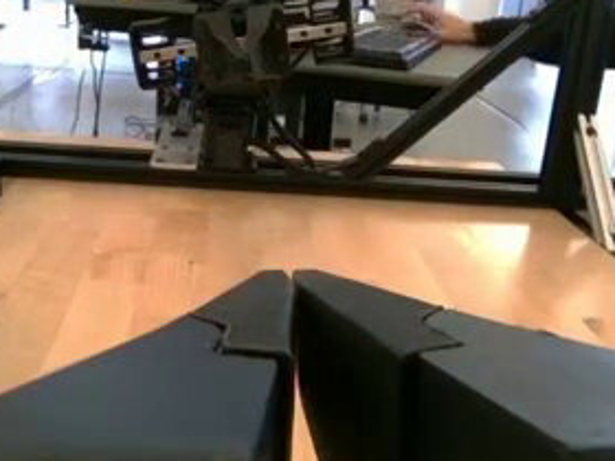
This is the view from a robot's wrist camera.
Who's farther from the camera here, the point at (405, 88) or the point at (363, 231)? point at (405, 88)
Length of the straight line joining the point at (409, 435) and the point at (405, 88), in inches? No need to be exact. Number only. 45
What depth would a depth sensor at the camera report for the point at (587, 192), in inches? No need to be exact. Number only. 29
